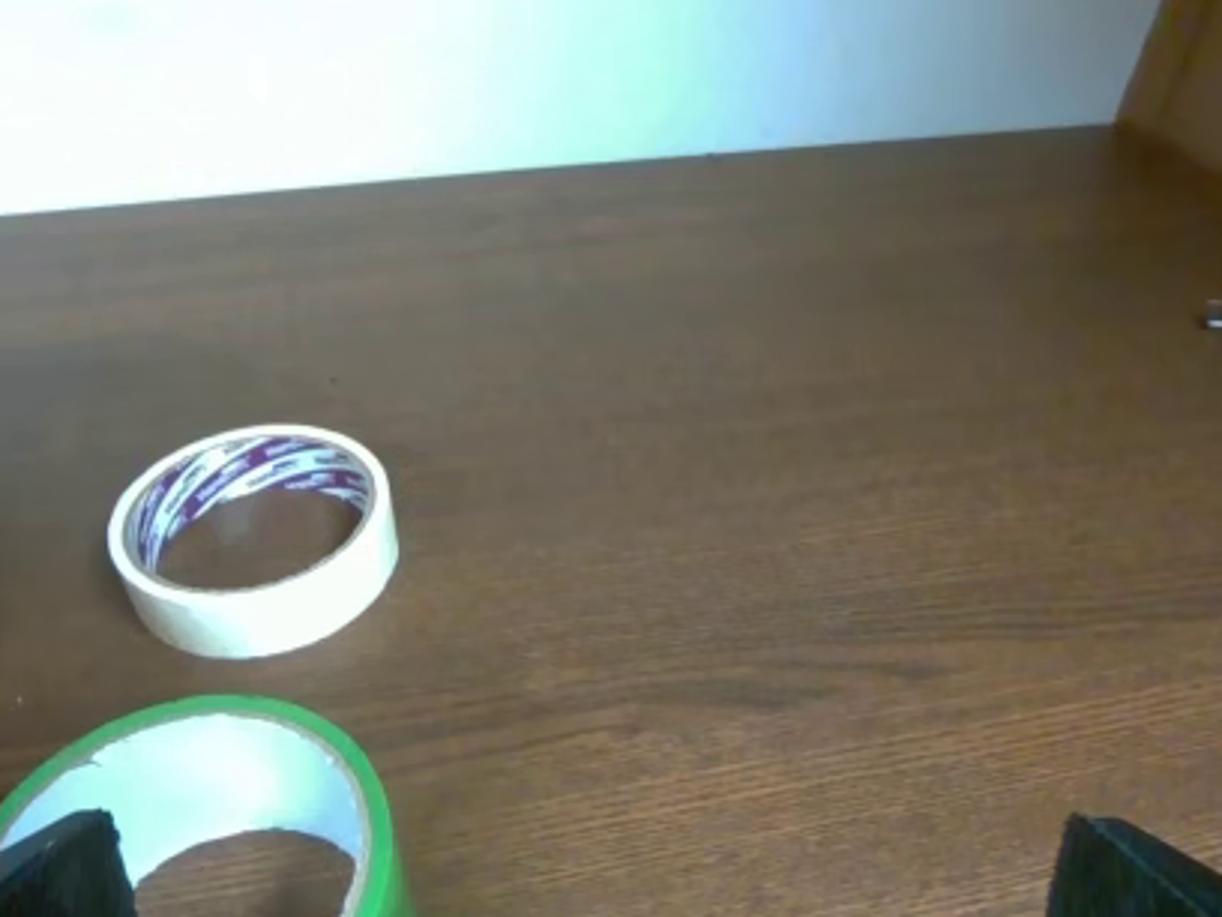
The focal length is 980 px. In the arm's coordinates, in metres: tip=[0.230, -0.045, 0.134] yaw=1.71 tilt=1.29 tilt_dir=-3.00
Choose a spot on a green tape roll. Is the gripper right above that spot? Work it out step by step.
Green tape roll: pixel (205, 768)
Where the gripper would land: below the picture
Error right in the picture ≈ -0.096 m
Error up in the picture ≈ 0.087 m
Picture right, in the arm's axes = (cos(yaw), sin(yaw)) = (cos(1.71), sin(1.71)) = (-0.139, 0.990)
Picture up, in the arm's axes = (-sin(yaw), cos(yaw)) = (-0.990, -0.139)
Move = error right · picture right + error up · picture up = -0.096 · (-0.139, 0.990) + 0.087 · (-0.990, -0.139) = (-0.073, -0.107) m
Target = tip + move = (0.230, -0.045) + (-0.073, -0.107) = (0.157, -0.152) m
Distance to move = √((-0.073)² + (-0.107)²) = 0.130 m
Lined up (within 0.02 m)? 0.130 ≥ 0.02, so no
